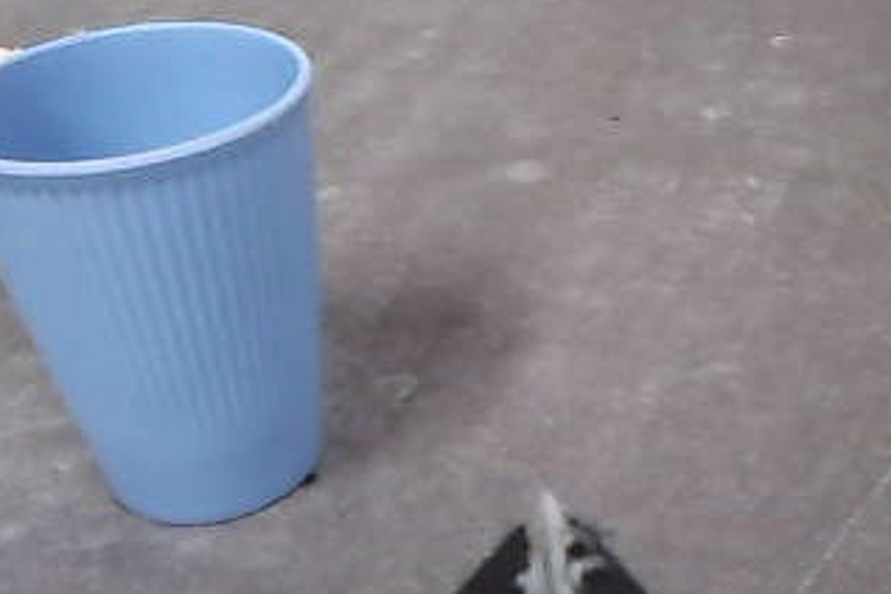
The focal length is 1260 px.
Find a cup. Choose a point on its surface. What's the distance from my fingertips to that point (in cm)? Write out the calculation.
Where the fingertips would meet: at (550, 556), depth ≈ 13.4 cm
Cup: at (155, 270), depth ≈ 26.9 cm
Ahead = object depth − fingertip depth = 26.9 − 13.4 = 13.5 cm
Right of the fingertips ≈ -8.4 cm
Down from the fingertips ≈ -3.5 cm
Straight-line distance = √(ahead² + right² + down²) = √(13.5² + (-8.4)² + (-3.5)²) = 16.3 cm
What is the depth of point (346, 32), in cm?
60.8
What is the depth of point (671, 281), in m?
0.404
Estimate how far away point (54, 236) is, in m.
0.261
